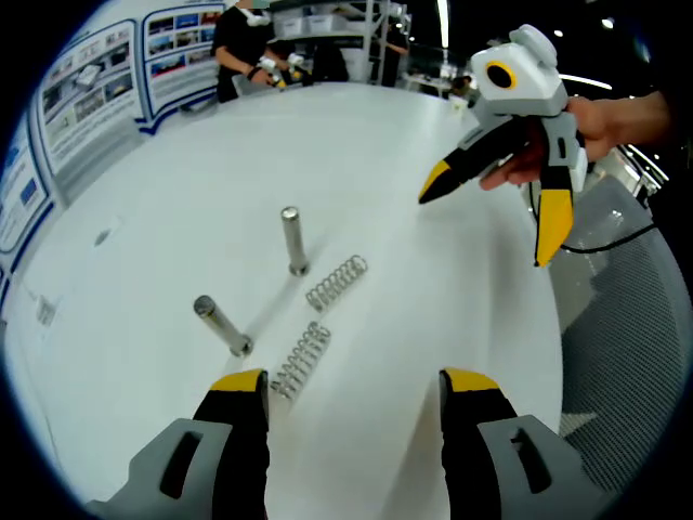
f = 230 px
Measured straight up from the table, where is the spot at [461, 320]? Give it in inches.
0.0
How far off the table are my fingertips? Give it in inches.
0.7
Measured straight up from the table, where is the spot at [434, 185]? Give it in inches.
1.7
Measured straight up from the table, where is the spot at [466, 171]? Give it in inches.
2.5
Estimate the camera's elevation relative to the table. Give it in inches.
5.7
